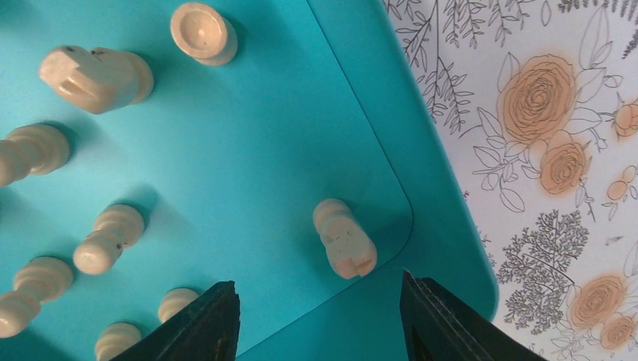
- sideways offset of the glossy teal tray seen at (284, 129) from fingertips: left 0.7 inches
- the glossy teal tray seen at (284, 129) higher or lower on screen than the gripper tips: higher
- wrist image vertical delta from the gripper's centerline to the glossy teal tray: up 1.5 inches
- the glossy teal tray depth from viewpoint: 4.8 inches
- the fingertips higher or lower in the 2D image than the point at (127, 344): higher
